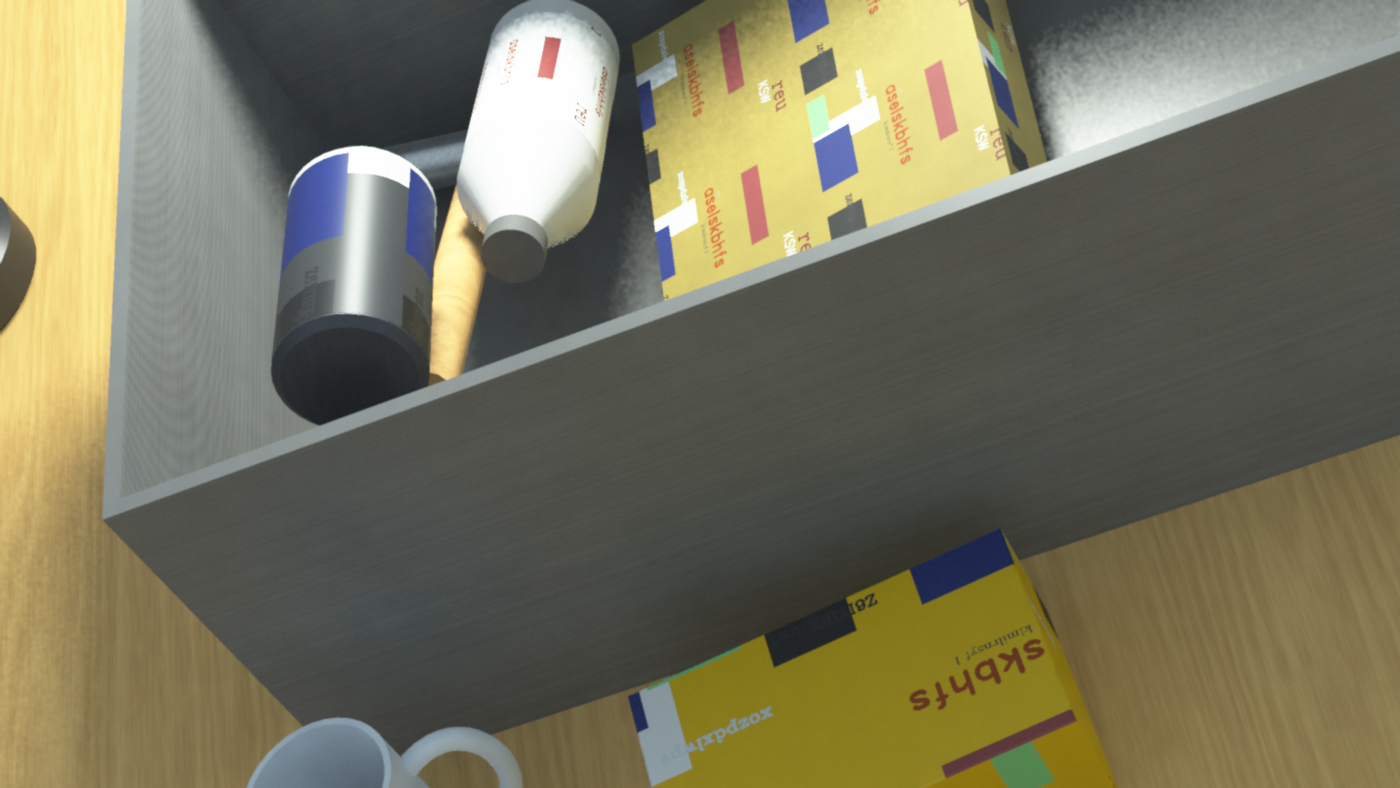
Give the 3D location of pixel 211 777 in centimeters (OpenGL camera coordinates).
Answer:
(-23.3, -18.3, -137.7)

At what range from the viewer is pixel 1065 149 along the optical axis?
55.00 inches

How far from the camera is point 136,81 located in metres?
1.353

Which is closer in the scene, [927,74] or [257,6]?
[927,74]

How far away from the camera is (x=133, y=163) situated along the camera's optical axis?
1317 millimetres

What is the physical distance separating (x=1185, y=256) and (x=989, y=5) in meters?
0.293

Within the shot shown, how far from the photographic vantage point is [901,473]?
121.3 cm

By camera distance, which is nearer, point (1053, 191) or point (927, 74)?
point (1053, 191)

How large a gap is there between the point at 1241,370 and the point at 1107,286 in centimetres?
8.4

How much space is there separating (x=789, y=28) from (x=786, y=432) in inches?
12.08

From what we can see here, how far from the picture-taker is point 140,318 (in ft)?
4.155

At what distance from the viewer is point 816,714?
3.864ft

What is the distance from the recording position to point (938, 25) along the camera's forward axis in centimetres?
135.8

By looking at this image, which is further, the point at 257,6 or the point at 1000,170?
the point at 257,6

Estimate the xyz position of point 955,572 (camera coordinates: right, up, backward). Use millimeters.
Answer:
(105, -74, -1193)

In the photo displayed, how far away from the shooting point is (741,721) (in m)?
1.190

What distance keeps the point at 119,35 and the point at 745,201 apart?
0.560 metres
